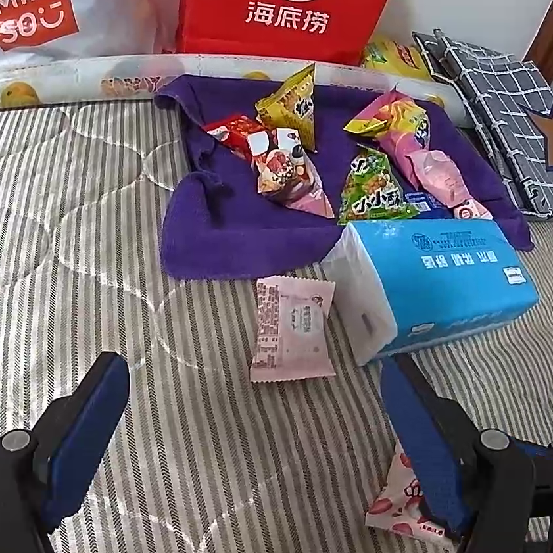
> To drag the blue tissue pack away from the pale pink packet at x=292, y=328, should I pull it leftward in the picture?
no
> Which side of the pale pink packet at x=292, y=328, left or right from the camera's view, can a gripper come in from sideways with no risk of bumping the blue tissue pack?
left
